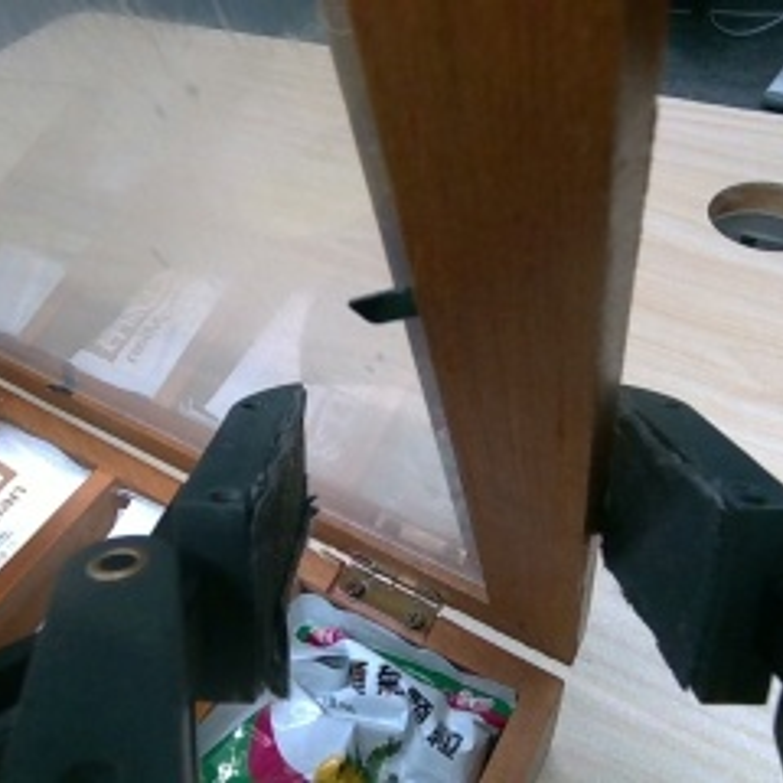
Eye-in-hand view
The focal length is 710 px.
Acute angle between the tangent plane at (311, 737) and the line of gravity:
74°
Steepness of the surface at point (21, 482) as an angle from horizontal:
4°
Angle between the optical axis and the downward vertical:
40°
